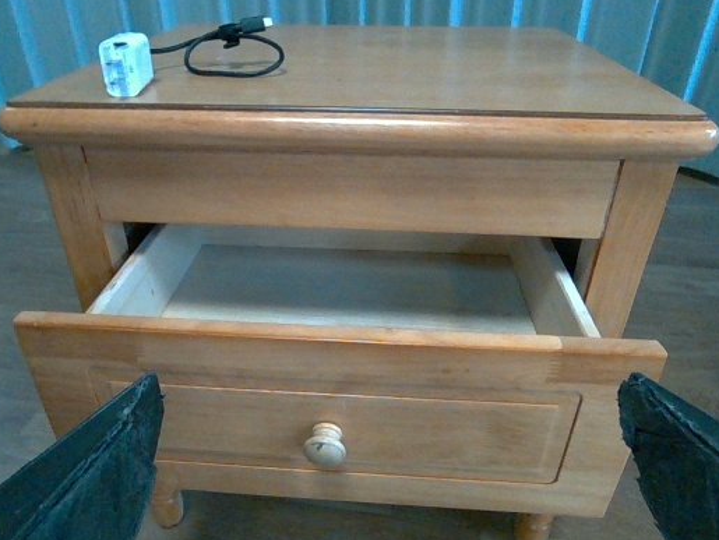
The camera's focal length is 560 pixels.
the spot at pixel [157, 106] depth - 366 mm
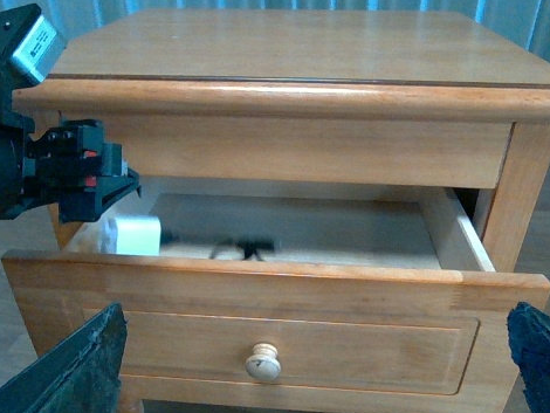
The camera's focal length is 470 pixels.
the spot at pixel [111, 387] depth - 92 mm
